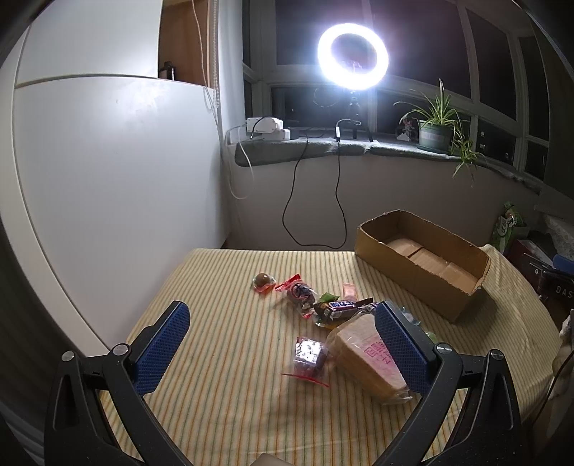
Query: What's the range from the camera to the dark chocolate bar at (341, 307)?
Result: About 280 millimeters from the camera.
Query: From the red-wrapped sweet at (298, 292), how far is the bagged bread loaf at (366, 355)?
Result: It comes to 142 millimeters.
Query: Is pixel (99, 244) located more distant from the camera compared to pixel (321, 218)?
Result: no
Query: I'm checking: the bagged bread loaf at (366, 355) further than 80 millimeters from the camera?
Result: yes
Query: checking depth order, the round brown candy at (263, 280) or the red-wrapped sweet at (298, 292) nearer the camera?
Result: The red-wrapped sweet, it seems.
Query: Tell which is farther away: pixel (393, 265) or the white wall panel at (108, 179).
Result: The farther one is pixel (393, 265).
